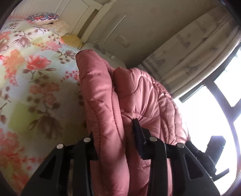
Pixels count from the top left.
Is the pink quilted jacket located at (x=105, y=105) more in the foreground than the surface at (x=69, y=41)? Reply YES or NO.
YES

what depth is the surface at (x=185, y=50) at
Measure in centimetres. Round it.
66 centimetres

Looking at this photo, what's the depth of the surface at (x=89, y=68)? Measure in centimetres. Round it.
11 centimetres

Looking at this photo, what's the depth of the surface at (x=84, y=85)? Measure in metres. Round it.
0.10 metres

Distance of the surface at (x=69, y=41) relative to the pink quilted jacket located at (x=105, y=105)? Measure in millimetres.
860 millimetres

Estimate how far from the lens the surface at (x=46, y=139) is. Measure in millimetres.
108 millimetres

